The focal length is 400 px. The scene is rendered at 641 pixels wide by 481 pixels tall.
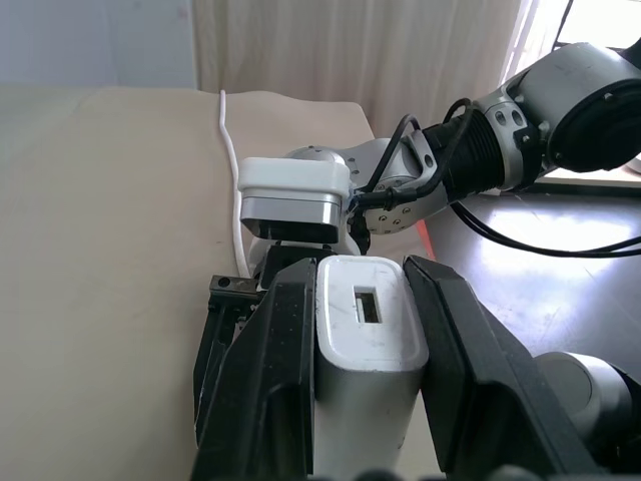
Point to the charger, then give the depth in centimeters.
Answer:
[365, 351], 7.4 centimeters

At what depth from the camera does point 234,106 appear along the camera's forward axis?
0.582 meters

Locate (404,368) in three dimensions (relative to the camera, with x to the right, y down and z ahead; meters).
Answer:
(0.015, 0.023, 0.072)

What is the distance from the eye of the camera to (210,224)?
332 millimetres

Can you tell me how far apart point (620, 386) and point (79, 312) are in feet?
1.448

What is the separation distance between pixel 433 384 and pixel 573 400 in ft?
1.253

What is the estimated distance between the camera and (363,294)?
0.288 ft

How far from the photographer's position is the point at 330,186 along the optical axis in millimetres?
156

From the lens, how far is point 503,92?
0.859 ft

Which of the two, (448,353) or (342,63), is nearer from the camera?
(448,353)

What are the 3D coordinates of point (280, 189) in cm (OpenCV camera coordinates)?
(-1.6, -2.0, 15.7)

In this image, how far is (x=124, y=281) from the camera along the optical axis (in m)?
0.269

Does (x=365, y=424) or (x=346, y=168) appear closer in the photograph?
(x=365, y=424)

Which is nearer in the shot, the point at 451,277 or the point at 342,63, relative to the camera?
the point at 451,277

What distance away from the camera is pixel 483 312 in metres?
0.072

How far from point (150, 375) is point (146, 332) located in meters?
0.031

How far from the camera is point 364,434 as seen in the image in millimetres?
84
